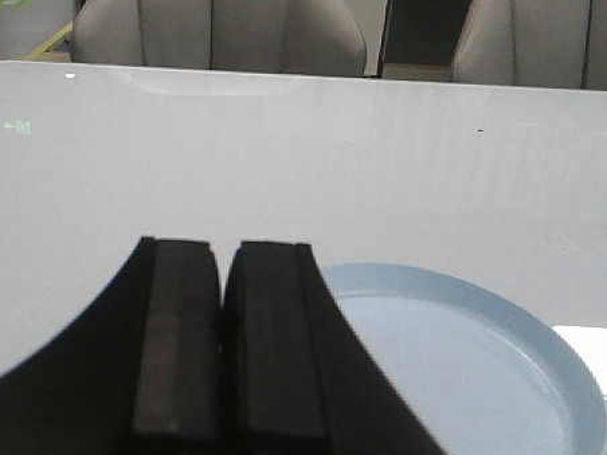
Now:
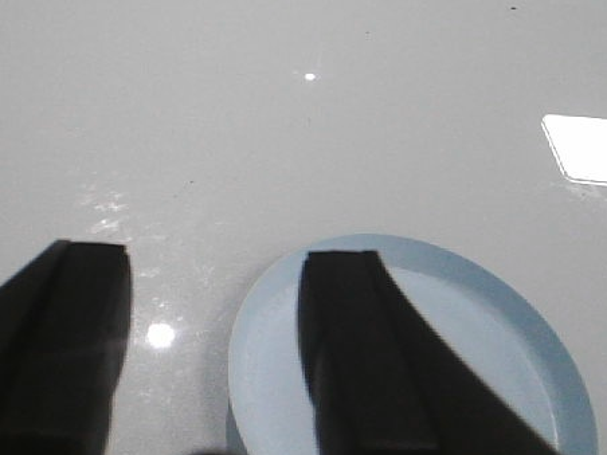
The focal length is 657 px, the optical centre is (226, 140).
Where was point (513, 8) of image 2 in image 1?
[480, 130]
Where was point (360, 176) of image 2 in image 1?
[356, 237]
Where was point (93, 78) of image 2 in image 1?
[110, 176]
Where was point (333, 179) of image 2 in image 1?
[332, 239]
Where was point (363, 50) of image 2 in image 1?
[350, 156]
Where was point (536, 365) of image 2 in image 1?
[540, 369]
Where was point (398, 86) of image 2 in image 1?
[384, 179]
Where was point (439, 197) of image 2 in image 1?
[431, 251]
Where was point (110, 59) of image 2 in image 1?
[125, 164]
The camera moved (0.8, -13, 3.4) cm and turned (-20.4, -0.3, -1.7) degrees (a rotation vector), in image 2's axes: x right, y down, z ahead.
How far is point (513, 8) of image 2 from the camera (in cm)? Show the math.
Same point in image 1: (480, 130)
Lens distortion: small
With the camera's turn undone = (480, 130) rotated by (20.4, 0.3, 1.7) degrees = (506, -108)
Shift in y = -108 − 8 = -116 px
Pixels from centre = -108 − 140 = -248 px
Depth = (focal length × move down − pixels from centre × move ahead) ÷ shift = (657 × (-13) − (-248) × 3.4) ÷ (-116) = (-8541 − (-843.2)) ÷ (-116) = -7697.8 ÷ (-116) = 66.4 cm
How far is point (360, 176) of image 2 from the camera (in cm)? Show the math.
Same point in image 1: (356, 237)
Lens distortion: small
With the camera's turn undone = (356, 237) rotated by (20.4, 0.3, 1.7) degrees = (362, 4)
Shift in y = 4 − 176 = -172 px
Pixels from centre = 4 − 140 = -136 px
Depth = (focal length × move down − pixels from centre × move ahead) ÷ shift = (657 × (-13) − (-136) × 3.4) ÷ (-172) = (-8541 − (-462.4)) ÷ (-172) = -8078.6 ÷ (-172) = 47.0 cm
